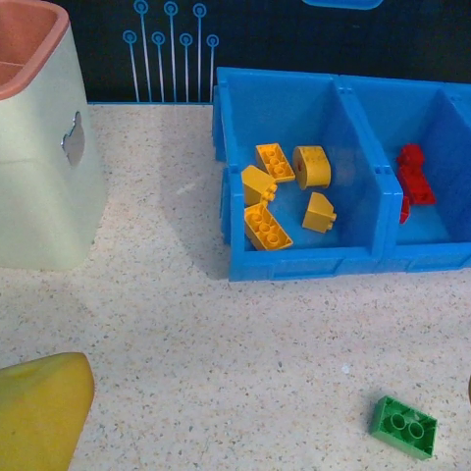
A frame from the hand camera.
Query: When the green brick at (401, 426) is moved to the rounded yellow lego at (311, 166), is the motion up or down in the image?
[A] down
[B] up
Result: [B] up
Query: If the goal is to move the gripper away from the green brick at (401, 426), is the correct sideways direction left or right?
[A] right
[B] left
Result: [B] left
Query: In the frame, is the rounded yellow lego at (311, 166) to the right or to the left of the green brick at (401, 426)?
[A] left
[B] right
Result: [A] left
